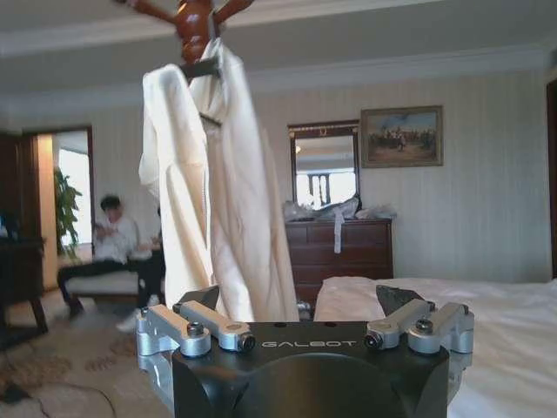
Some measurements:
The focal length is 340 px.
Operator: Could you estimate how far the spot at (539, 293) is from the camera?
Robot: about 1.39 m
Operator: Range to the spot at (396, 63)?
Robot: about 3.54 m
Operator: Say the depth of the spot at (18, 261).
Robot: about 2.86 m
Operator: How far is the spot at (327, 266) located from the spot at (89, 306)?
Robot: about 2.59 m
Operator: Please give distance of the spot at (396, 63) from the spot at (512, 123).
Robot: about 1.29 m
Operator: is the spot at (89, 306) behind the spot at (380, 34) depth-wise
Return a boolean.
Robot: true
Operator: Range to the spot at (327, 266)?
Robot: about 3.19 m
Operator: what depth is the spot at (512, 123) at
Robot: about 3.38 m
